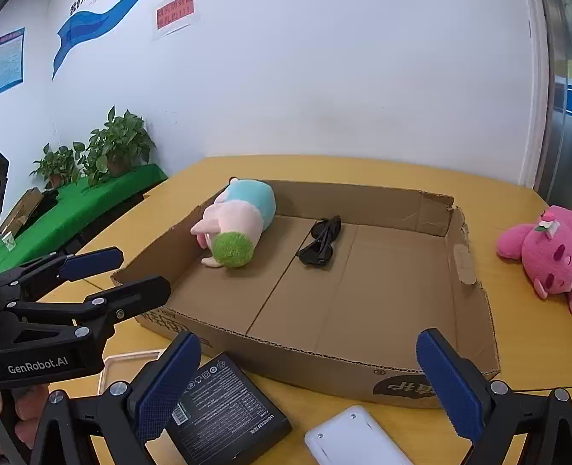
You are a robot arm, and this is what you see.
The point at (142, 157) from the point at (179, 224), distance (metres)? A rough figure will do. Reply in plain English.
They're about 1.09 m apart.

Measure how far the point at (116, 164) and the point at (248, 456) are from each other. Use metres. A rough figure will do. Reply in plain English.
About 1.42 m.

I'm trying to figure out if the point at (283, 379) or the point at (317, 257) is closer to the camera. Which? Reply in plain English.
The point at (283, 379) sits closer.

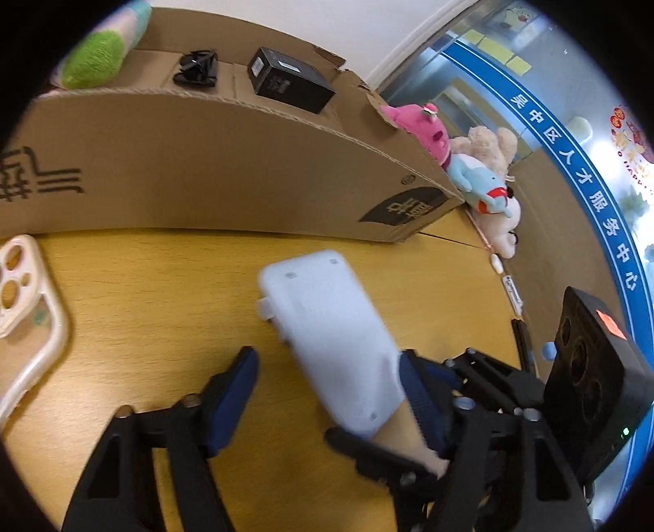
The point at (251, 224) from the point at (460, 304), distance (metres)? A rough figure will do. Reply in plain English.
They're about 0.28 m apart.

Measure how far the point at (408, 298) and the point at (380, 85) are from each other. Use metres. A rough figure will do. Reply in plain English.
About 1.08 m.

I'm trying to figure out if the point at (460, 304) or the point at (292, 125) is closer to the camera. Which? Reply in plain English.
The point at (292, 125) sits closer.

